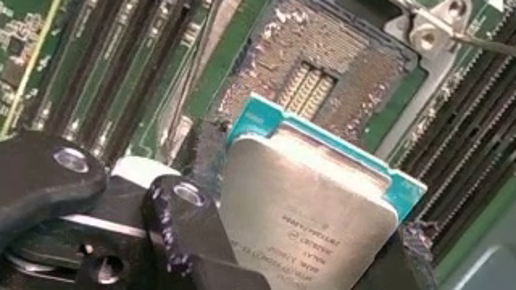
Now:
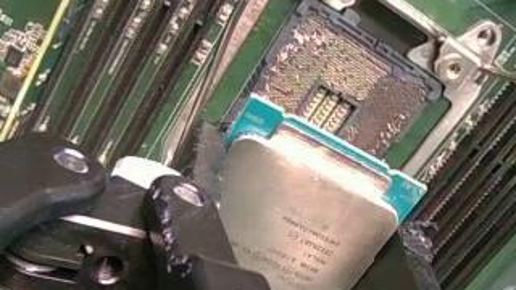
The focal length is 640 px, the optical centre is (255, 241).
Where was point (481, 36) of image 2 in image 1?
[452, 7]
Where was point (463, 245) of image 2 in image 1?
[447, 208]
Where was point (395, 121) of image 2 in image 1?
[376, 92]
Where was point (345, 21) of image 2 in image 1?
out of view
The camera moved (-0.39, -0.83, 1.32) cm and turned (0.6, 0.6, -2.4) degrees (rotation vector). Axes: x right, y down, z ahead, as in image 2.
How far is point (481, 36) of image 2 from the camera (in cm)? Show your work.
Match in image 1: (452, 7)
Lens distortion: small
Corrected for the turn = (452, 7) rotated by (-0.6, -0.6, 2.4) degrees = (453, 24)
Parallax in x = 453 - 481 = -28 px
Pixels from centre = 453 - 255 = 198 px
Depth = (focal length * move right - pixels from centre * move ahead) / parallax = (640 * (-0.39) - 198 * 1.32) / (-28) = (-249.6 - 261.36) / (-28) = -510.96 / (-28) = 18.2 cm
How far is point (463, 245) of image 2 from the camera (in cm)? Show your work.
Match in image 1: (447, 208)
Lens distortion: small
Corrected for the turn = (447, 208) rotated by (-0.6, -0.6, 2.4) degrees = (441, 223)
Parallax in x = 441 - 463 = -22 px
Pixels from centre = 441 - 255 = 186 px
Depth = (focal length * move right - pixels from centre * move ahead) / parallax = (640 * (-0.39) - 186 * 1.32) / (-22) = (-249.6 - 245.52) / (-22) = -495.12 / (-22) = 22.5 cm
